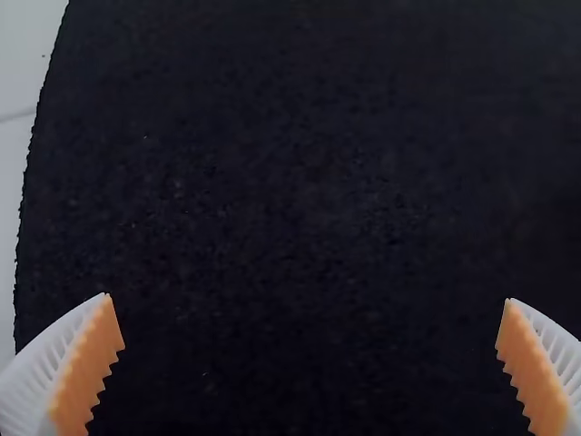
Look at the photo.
The camera's distance to the spot at (207, 210) comes out to 0.169 m.
Along the camera's viewing axis, the spot at (253, 181) is 0.176 m out.
The 3D distance between the spot at (408, 316) and the spot at (207, 210) comes to 0.076 m.
Measured from the camera, the spot at (366, 151) is 0.187 m away.
In this photo, of the spot at (494, 182) and the spot at (408, 316), the one closer to the camera is the spot at (408, 316).
distance from the spot at (366, 151) to the spot at (494, 182) is roughly 0.053 m
